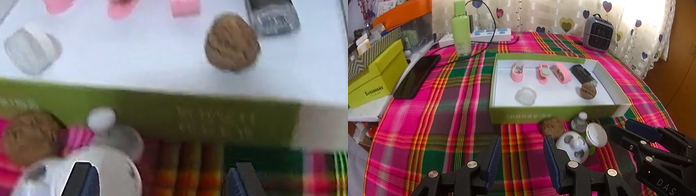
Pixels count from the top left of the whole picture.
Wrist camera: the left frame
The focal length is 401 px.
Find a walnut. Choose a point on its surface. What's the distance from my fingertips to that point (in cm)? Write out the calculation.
Where the fingertips would meet: pixel (162, 183), depth ≈ 12.9 cm
Walnut: pixel (231, 40), depth ≈ 19.4 cm
Forward = object depth - fingertip depth = 19.4 - 12.9 = 6.5 cm
Right of the fingertips ≈ 3.5 cm
Down from the fingertips ≈ -5.3 cm
Total distance = √(forward² + right² + down²) = √(6.5² + 3.5² + (-5.3)²) = 9.1 cm
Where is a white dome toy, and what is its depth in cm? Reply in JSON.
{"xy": [117, 190], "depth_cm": 13.9}
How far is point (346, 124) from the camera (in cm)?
15.2
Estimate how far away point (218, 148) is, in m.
0.181
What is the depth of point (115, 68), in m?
0.227
